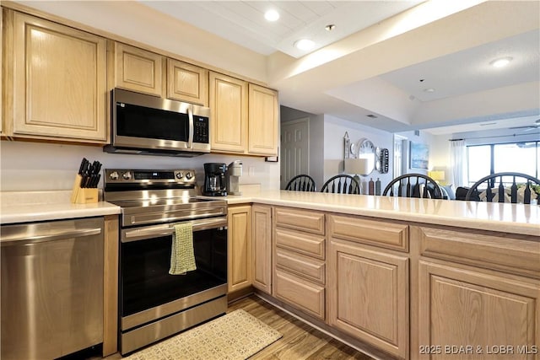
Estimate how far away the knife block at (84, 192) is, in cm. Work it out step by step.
Edges: (79, 174), (79, 204)
Actual size ≈ 20.5 cm
Size in pixels = 204 - 174 = 30 px
Focal length ≈ 260 px
Depth = focal length · actual size / size in pixels = 260 · 20.5 / 30 = 177.7 cm
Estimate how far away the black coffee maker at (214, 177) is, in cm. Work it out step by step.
Edges: (214, 162), (214, 196)
Actual size ≈ 31.8 cm
Size in pixels = 196 - 162 = 34 px
Depth = focal length · actual size / size in pixels = 260 · 31.8 / 34 = 243.2 cm
